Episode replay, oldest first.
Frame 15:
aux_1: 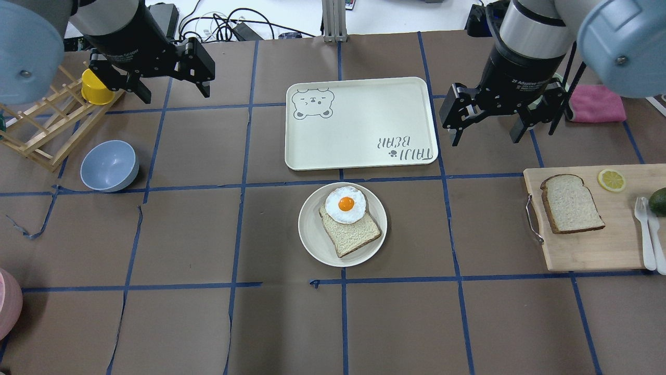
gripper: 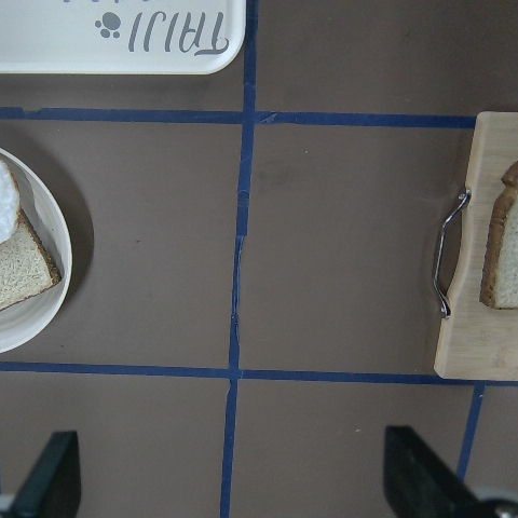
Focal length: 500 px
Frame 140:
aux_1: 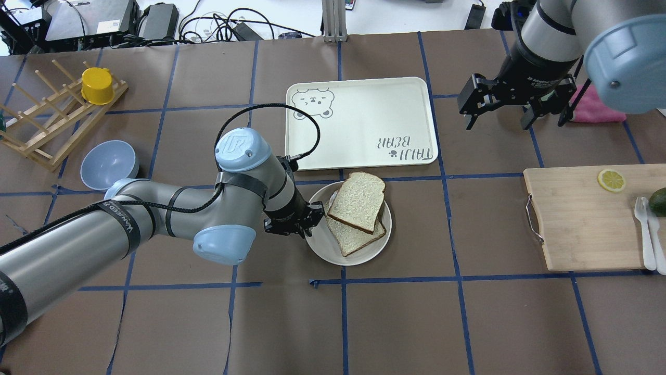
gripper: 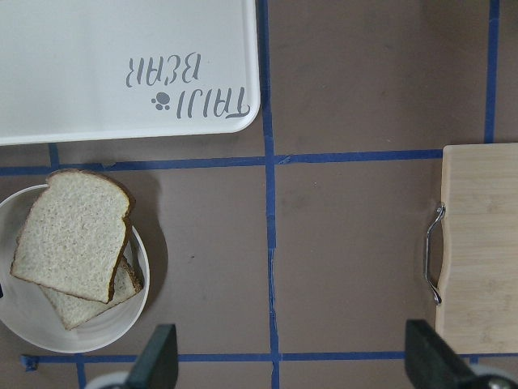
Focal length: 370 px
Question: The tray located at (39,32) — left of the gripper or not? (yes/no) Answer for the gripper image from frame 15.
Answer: yes

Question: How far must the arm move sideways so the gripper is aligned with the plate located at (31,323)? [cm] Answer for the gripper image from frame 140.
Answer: left 29.1

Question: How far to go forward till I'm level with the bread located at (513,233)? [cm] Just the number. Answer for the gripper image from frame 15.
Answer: 25.9

